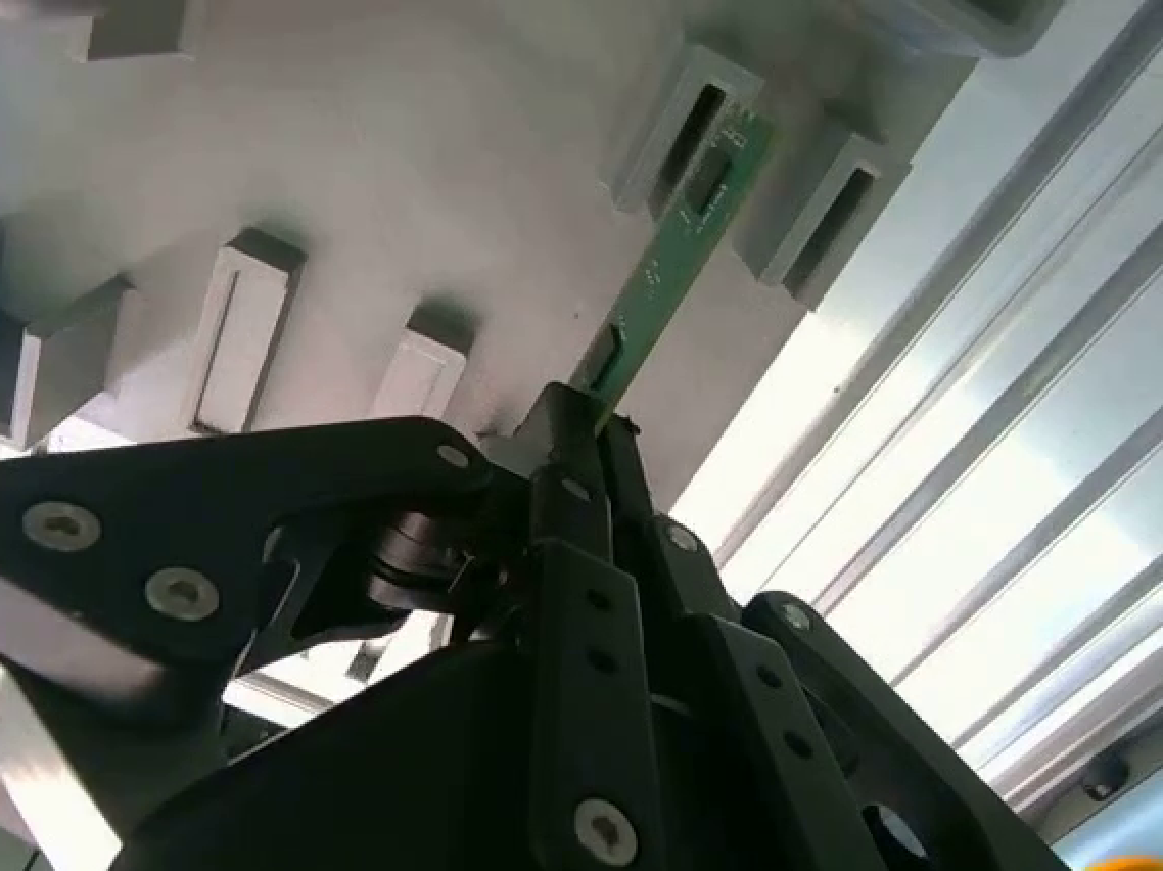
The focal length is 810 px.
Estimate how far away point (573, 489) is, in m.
0.124
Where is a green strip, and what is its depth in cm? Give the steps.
Location: (704, 205)
Edge pixels: (592, 391), (756, 118)
Size in the image = √((756 − 592)² + (391 − 118)²) = 318 px
True size ≈ 5.9 cm
Distance = focal length × true size ÷ size in the image = 810 × 5.9 ÷ 318 = 15.0 cm
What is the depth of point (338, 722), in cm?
7.3
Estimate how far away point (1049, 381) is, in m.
0.214
